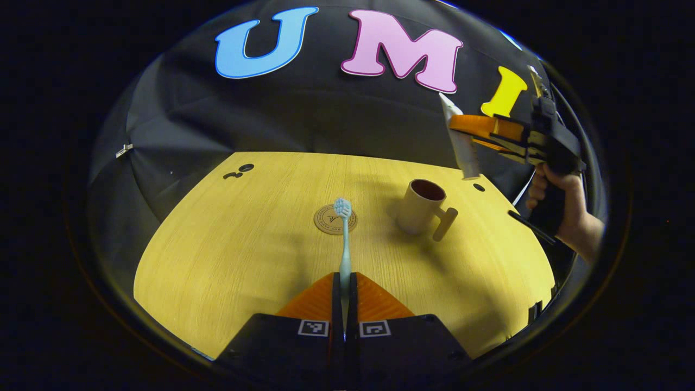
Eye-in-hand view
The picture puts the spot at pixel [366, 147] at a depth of 22.6 in.
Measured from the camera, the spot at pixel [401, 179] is 20.5 in away.
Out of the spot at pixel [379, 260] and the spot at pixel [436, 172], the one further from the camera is the spot at pixel [436, 172].
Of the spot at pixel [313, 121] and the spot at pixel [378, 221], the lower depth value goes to the spot at pixel [378, 221].
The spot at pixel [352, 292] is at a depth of 4.2 in.
